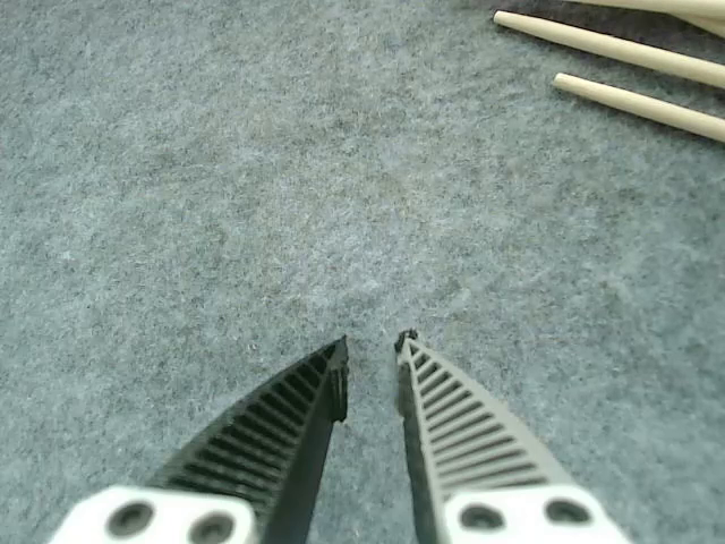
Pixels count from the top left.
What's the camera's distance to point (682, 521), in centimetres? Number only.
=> 12.4
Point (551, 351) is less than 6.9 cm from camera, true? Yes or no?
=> no
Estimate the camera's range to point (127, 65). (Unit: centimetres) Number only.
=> 24.4
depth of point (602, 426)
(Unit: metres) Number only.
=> 0.137
